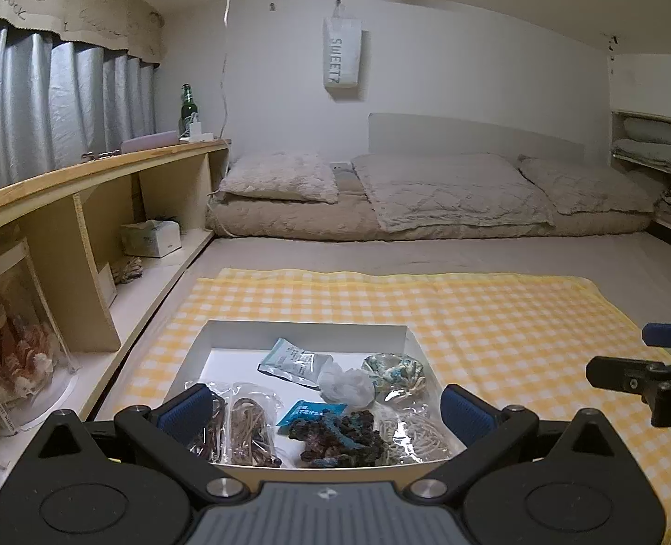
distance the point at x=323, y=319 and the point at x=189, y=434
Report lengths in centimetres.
53.1 centimetres.

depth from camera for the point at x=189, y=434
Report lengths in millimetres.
106 millimetres.

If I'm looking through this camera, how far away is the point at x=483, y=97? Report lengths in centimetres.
130.7 centimetres.

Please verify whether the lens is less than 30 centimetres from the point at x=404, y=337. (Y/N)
N.

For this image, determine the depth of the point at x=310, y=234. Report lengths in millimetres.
1058 millimetres.

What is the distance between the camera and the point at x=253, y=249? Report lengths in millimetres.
960 millimetres.

